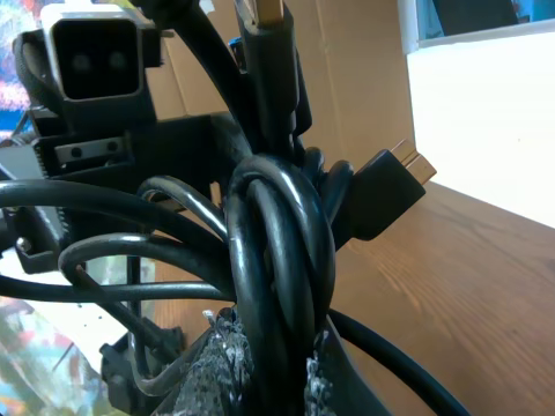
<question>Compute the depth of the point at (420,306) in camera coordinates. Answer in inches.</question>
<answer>25</answer>
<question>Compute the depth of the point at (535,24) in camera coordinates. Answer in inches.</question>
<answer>27</answer>
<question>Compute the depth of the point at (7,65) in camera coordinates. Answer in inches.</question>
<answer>30</answer>
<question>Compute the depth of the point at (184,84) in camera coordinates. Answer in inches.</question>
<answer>34</answer>
